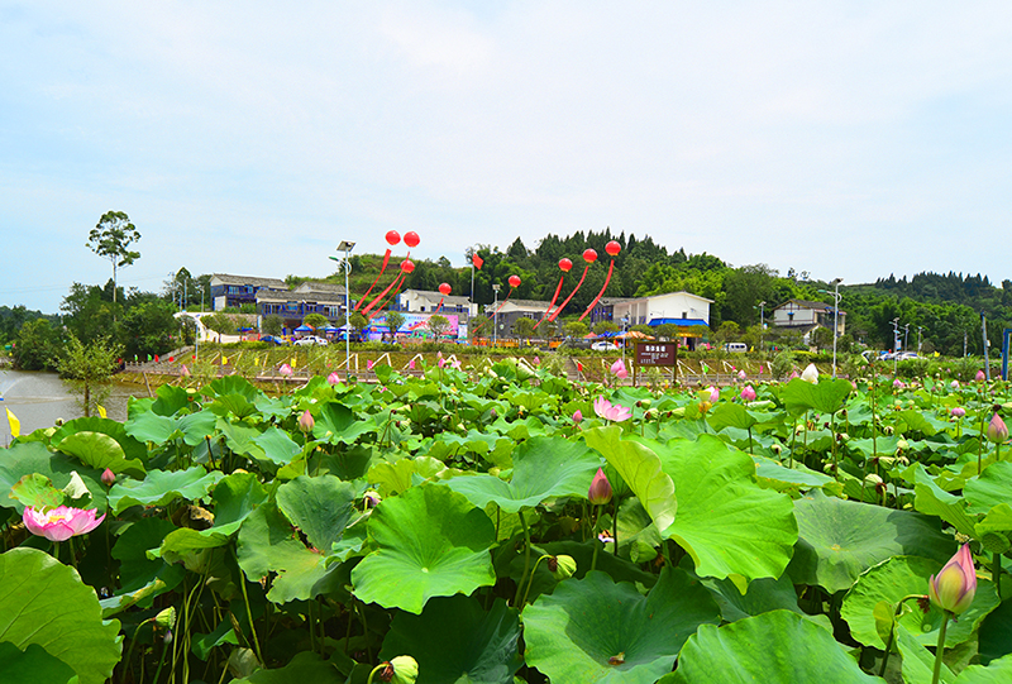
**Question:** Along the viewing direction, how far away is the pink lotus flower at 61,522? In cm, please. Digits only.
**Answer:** 155

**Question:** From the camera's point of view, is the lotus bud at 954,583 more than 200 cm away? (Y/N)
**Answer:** N

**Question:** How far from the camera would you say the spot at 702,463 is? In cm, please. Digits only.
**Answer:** 151

